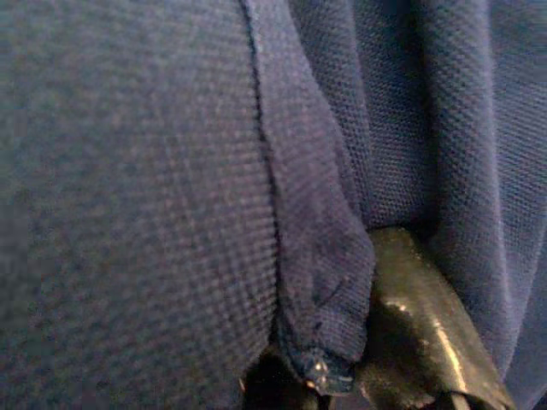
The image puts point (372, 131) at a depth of 7 centimetres.
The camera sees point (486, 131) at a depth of 6 centimetres.
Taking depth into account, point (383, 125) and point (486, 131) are 2 centimetres apart.
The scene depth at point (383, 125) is 7 centimetres.
